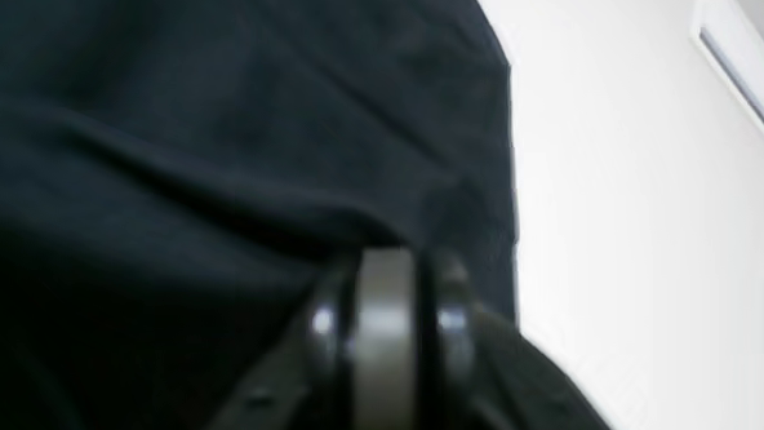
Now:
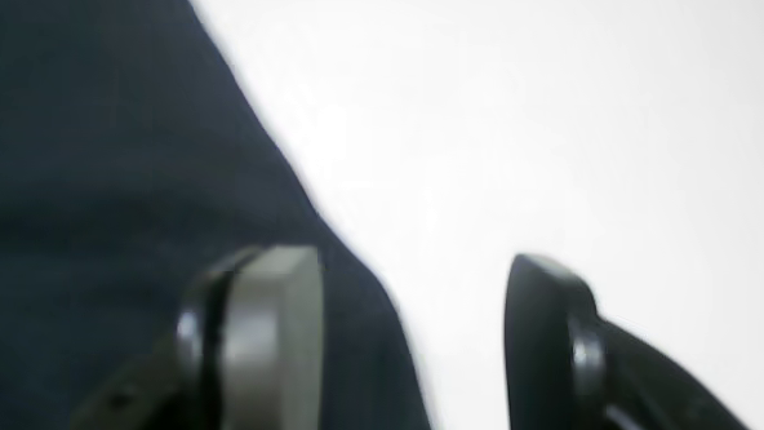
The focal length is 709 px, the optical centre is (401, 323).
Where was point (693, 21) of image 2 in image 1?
[659, 208]
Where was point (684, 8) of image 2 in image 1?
[654, 196]
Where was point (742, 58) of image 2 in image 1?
[688, 248]
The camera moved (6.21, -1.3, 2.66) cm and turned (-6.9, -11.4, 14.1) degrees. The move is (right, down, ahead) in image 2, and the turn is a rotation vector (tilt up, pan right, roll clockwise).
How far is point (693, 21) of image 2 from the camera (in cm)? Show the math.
Same point in image 1: (659, 208)
Lens distortion: small
Without the rotation = (659, 208) rotated by (6.9, 11.4, -14.1) degrees = (791, 16)
Disparity in x = 791 − 693 = 98 px
Pixels from centre = 791 − 401 = 390 px
Depth = (focal length × move right − pixels from centre × move ahead) / disparity = (709 × 6.21 − 390 × 2.66) / 98 = (4402.89 − 1037.4) / 98 = 3365.49 / 98 = 34.3 cm
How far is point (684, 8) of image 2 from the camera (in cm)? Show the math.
Same point in image 1: (654, 196)
Lens distortion: small
Without the rotation = (654, 196) rotated by (6.9, 11.4, -14.1) degrees = (782, 4)
Disparity in x = 782 − 684 = 98 px
Pixels from centre = 782 − 401 = 381 px
Depth = (focal length × move right − pixels from centre × move ahead) / disparity = (709 × 6.21 − 381 × 2.66) / 98 = (4402.89 − 1013.46) / 98 = 3389.43 / 98 = 34.6 cm
